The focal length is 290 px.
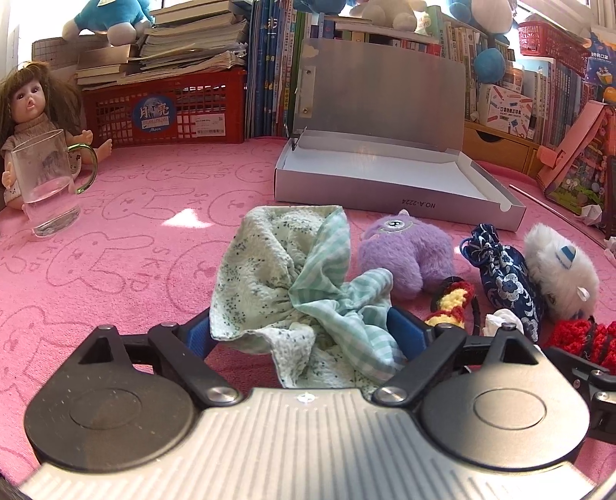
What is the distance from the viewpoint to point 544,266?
15.0 cm

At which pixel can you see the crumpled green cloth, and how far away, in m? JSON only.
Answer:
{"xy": [293, 292], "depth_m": 0.123}

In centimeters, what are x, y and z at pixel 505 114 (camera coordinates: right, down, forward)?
(41.2, -26.6, 45.3)

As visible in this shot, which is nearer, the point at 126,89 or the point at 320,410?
the point at 320,410

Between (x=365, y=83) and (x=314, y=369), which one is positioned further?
(x=365, y=83)

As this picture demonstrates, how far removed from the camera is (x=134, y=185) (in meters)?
0.317

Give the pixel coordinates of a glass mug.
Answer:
(48, 185)

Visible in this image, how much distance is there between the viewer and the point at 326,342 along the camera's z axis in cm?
11.5

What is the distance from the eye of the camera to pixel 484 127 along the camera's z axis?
1.553 feet

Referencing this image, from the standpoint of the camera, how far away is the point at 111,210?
10.36 inches

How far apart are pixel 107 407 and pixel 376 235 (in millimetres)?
180

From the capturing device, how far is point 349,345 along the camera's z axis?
10.6 cm

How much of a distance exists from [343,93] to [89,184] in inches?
16.48

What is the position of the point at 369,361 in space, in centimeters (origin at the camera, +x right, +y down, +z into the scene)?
(2.3, 4.6, 10.2)

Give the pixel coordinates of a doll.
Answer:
(31,112)

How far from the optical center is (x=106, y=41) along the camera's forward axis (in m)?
0.361

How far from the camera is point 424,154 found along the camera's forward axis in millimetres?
455

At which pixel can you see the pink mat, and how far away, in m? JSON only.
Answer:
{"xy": [127, 269], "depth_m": 0.189}

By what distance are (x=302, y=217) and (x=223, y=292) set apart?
5.6 centimetres

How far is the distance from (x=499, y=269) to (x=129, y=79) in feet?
1.793

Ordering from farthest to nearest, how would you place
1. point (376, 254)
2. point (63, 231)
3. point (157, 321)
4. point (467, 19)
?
point (467, 19), point (63, 231), point (376, 254), point (157, 321)
